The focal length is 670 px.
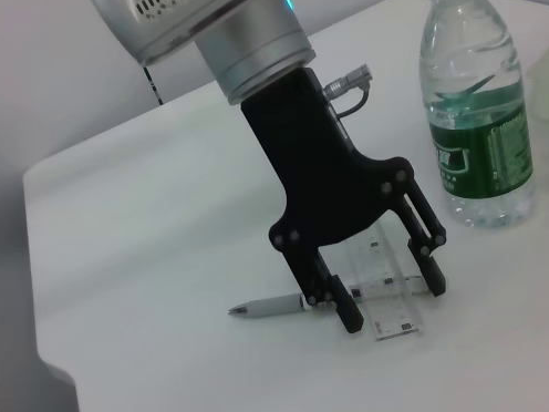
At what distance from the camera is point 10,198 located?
2.726 ft

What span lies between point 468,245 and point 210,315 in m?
0.185

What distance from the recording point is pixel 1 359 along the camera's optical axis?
893mm

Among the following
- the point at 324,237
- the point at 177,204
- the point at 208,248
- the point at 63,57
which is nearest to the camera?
the point at 324,237

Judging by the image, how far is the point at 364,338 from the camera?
410mm

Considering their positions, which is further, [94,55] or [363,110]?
[94,55]

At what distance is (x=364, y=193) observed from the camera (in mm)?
363

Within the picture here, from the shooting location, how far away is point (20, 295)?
2.868 feet

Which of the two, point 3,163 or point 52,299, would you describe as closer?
point 52,299

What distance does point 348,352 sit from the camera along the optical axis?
1.327 feet

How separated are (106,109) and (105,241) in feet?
0.966

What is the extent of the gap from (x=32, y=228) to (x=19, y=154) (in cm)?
16.9

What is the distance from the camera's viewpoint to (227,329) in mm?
458

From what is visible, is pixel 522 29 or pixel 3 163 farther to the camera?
pixel 3 163

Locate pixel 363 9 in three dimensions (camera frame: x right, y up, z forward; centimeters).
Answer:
(12.0, 26.5, 91.6)

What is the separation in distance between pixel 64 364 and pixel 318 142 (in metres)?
0.263

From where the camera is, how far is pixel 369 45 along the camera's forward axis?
2.615ft

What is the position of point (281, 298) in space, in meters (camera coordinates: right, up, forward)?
(0.005, -0.063, 0.452)

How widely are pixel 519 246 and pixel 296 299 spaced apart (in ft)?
0.486

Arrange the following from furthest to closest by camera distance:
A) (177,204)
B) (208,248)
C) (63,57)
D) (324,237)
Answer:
(63,57) > (177,204) > (208,248) > (324,237)

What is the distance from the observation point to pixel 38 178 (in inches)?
31.12

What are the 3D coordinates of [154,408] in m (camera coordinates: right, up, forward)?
(-0.075, -0.127, 0.419)

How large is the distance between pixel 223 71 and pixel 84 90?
54.1cm
